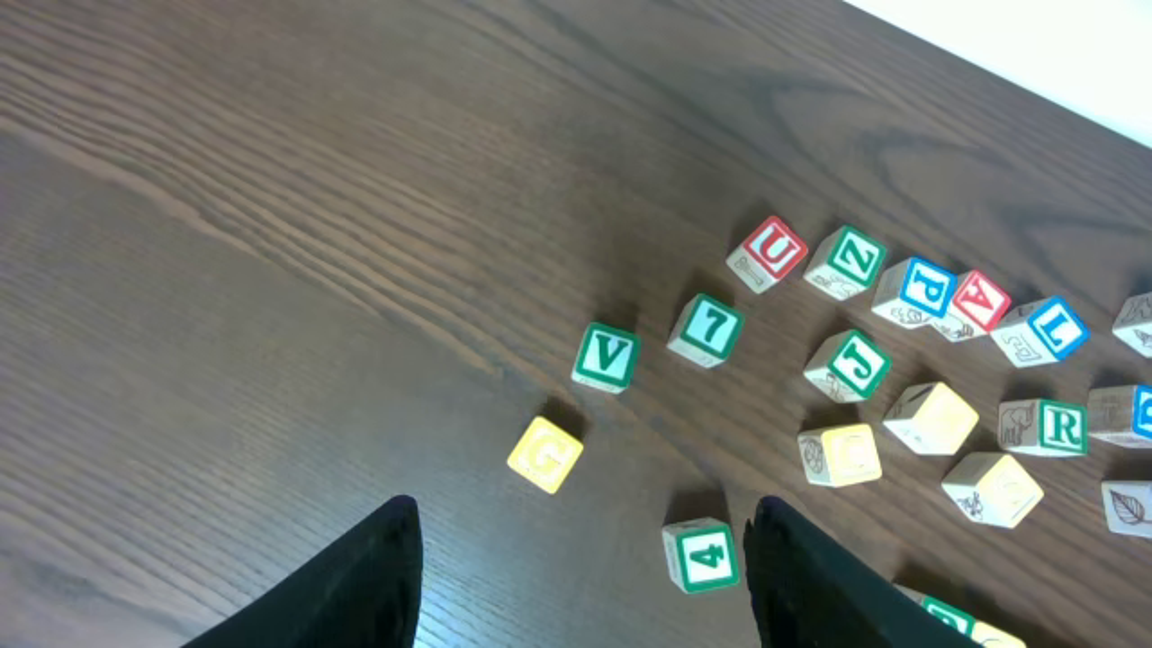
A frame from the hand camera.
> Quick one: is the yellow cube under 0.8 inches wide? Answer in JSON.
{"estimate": false}
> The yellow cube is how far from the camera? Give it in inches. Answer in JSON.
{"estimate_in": 12.0}
